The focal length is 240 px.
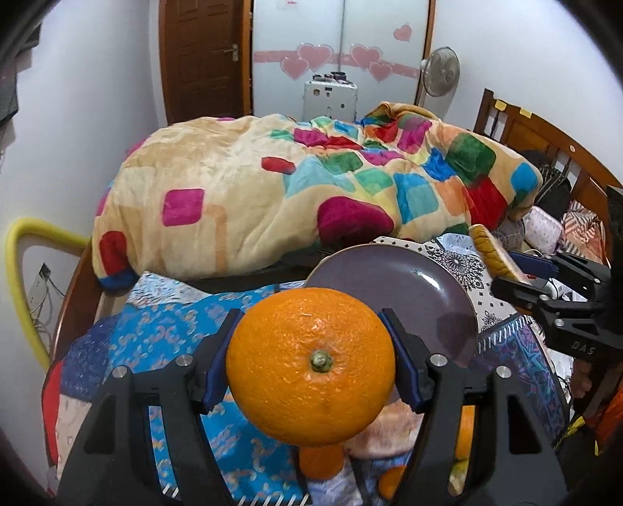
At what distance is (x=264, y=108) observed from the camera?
64.33 inches

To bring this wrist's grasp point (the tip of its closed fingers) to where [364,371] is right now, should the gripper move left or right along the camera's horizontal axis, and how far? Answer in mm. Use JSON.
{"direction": "right", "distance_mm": 18}

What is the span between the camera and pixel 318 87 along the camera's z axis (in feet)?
4.319

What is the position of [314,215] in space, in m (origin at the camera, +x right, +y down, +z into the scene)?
(0.003, -0.058, 0.399)

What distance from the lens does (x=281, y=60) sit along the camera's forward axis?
4.548 feet

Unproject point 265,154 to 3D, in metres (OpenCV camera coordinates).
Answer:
(-0.123, -0.249, 0.580)

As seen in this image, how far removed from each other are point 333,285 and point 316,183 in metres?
0.231

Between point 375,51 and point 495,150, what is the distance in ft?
5.303

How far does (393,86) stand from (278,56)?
3.280 ft

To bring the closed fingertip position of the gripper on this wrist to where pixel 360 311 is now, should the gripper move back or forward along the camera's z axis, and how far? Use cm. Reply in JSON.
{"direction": "back", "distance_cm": 4.2}

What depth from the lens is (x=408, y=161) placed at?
23.03 inches

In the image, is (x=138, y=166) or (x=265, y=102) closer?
(x=138, y=166)

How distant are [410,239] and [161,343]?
478 millimetres

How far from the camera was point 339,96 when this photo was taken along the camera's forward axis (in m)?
1.340

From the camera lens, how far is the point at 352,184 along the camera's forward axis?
50.3cm

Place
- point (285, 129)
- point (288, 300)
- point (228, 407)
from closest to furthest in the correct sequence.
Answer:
point (288, 300) → point (228, 407) → point (285, 129)

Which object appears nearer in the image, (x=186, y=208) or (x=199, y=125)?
(x=186, y=208)

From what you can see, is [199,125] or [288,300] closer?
[288,300]

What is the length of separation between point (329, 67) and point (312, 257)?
1.793 metres

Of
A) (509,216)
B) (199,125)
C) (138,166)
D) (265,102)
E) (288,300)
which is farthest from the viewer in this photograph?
(265,102)

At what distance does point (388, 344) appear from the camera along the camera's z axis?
8.4cm

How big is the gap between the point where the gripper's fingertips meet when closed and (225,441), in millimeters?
147

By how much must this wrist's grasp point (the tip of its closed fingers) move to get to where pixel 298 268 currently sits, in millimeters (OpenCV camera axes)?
(-25, -1, 315)

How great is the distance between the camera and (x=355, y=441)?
0.442 ft

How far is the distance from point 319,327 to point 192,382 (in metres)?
0.048

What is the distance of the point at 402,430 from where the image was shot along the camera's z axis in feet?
0.449

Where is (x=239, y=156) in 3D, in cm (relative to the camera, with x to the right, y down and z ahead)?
(-18.8, -24.2, 56.1)
